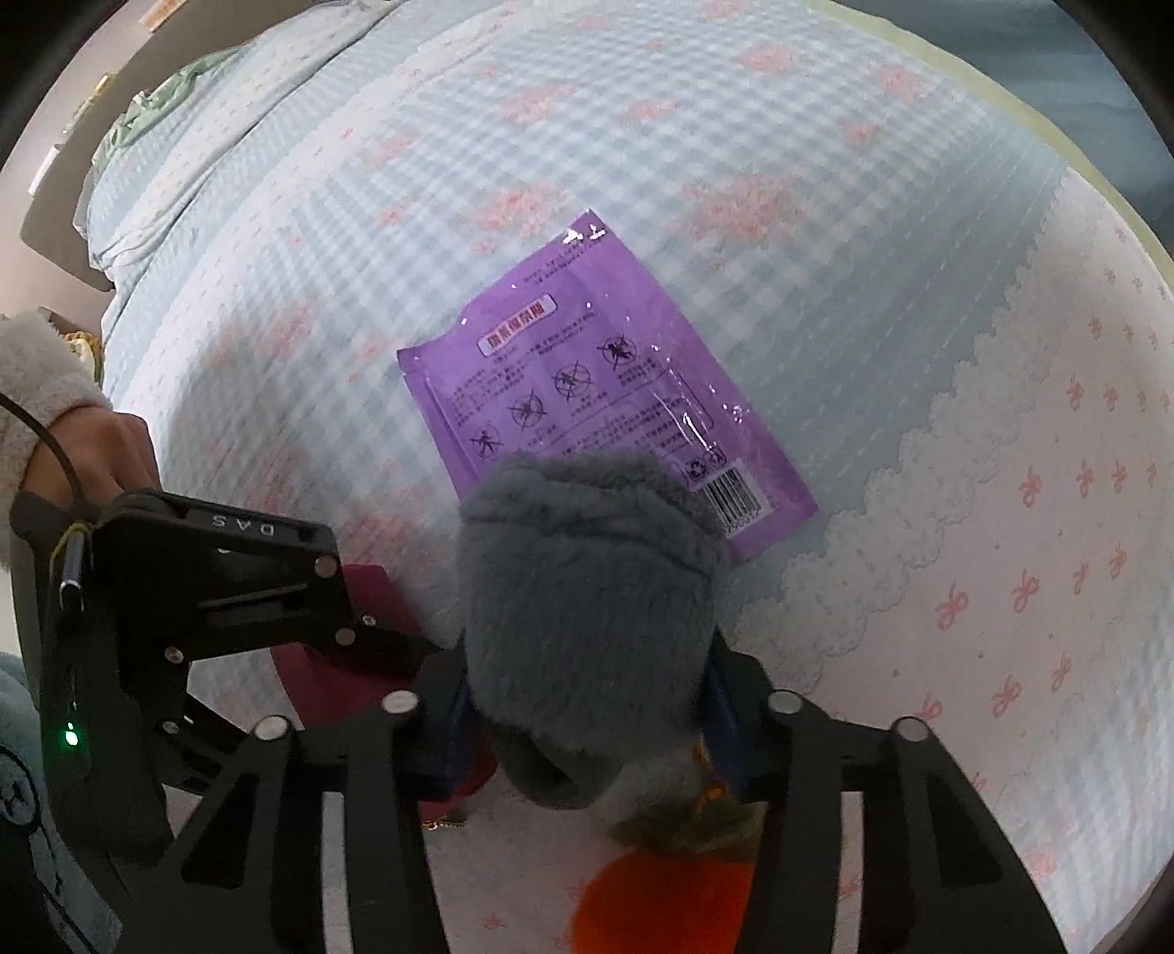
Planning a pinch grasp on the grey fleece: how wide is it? ~2.1 inches.
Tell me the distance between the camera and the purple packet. ~5.7 inches.
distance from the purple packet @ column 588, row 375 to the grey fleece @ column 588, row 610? ~3.5 inches.
